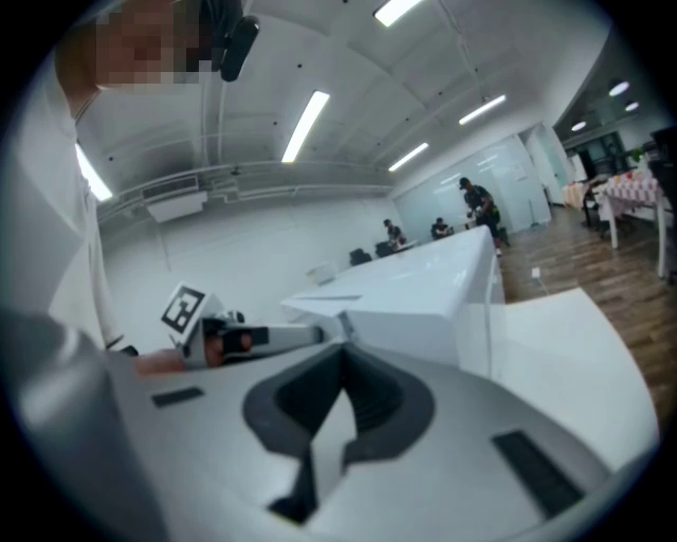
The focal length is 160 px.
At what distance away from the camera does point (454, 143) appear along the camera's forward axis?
10.785 ft

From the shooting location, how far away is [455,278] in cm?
10.7

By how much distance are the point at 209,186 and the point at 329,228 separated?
271.6cm

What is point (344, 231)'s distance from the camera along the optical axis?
417.8 cm

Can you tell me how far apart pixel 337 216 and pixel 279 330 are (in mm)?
4282

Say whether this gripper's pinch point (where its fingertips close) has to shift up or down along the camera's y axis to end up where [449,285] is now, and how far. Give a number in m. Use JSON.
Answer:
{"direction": "up", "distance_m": 0.040}

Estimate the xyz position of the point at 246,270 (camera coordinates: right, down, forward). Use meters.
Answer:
(-1.776, 0.067, 2.726)

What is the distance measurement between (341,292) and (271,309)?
300.3cm

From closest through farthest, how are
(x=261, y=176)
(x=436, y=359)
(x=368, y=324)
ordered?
(x=436, y=359) < (x=368, y=324) < (x=261, y=176)

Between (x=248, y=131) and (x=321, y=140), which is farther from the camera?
(x=321, y=140)

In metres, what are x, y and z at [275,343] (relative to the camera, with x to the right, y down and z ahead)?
(-0.070, 0.081, 0.151)

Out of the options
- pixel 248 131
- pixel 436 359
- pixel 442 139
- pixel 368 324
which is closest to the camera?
pixel 436 359

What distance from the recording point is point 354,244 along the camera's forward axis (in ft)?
14.026

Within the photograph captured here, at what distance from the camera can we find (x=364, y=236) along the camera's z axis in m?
4.528

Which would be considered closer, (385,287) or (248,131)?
(385,287)

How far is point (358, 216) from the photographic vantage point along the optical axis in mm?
4597

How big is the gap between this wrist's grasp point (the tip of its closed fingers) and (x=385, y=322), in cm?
4.1

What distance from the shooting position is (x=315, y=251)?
11.812 feet

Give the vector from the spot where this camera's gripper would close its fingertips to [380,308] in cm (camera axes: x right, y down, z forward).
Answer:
(3.7, -2.1, 1.2)

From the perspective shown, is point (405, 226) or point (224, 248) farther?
point (405, 226)

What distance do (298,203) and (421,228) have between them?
4005 millimetres

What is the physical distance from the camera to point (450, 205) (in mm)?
4082

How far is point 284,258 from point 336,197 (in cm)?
241.2

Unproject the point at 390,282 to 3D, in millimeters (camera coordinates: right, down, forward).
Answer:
(57, 18, 179)

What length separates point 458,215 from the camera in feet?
13.074

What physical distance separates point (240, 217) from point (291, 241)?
46.20 inches

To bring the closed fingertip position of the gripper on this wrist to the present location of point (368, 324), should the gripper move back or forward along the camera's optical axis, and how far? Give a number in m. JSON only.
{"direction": "forward", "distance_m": 0.021}
